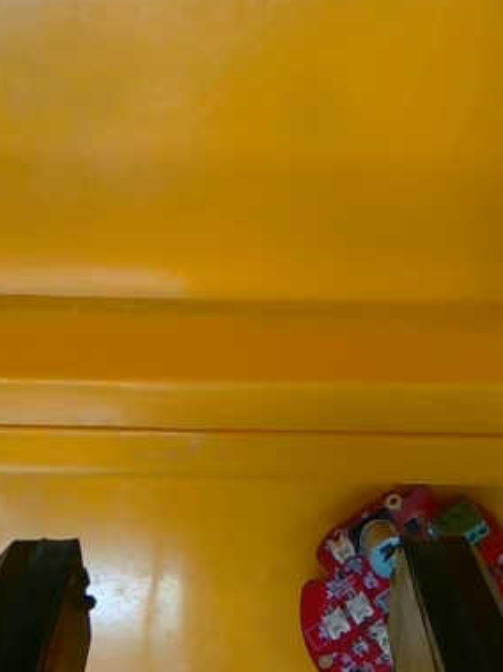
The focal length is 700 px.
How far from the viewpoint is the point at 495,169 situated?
0.812 feet

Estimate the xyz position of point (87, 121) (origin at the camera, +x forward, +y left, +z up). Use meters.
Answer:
(0.238, 0.058, 0.076)

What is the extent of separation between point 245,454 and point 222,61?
0.132 meters

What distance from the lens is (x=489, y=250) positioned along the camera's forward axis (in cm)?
25.8

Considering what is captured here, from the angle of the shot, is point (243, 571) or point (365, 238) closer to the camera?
point (365, 238)

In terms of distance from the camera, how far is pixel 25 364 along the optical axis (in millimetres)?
209

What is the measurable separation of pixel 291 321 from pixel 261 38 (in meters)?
0.100

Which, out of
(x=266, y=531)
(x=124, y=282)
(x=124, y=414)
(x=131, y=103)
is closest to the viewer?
(x=124, y=414)

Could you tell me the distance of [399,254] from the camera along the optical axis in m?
0.257

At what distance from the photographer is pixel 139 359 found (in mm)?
216

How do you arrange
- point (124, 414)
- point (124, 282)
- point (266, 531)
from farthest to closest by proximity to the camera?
1. point (266, 531)
2. point (124, 282)
3. point (124, 414)

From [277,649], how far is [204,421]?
0.150m

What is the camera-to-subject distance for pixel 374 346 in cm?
23.1

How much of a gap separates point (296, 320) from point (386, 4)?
11.5 cm

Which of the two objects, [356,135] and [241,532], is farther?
[241,532]

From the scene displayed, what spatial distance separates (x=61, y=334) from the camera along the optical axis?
0.232 meters

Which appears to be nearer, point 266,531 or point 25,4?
point 25,4

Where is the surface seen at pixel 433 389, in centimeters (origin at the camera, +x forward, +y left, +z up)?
(20.6, -5.2, -1.5)

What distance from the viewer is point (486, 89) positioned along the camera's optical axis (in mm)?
238

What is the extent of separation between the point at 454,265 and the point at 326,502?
0.351 ft

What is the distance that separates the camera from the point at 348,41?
0.231 meters

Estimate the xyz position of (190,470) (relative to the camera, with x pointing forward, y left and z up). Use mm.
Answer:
(212, 18, -39)

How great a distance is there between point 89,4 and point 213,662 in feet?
0.873
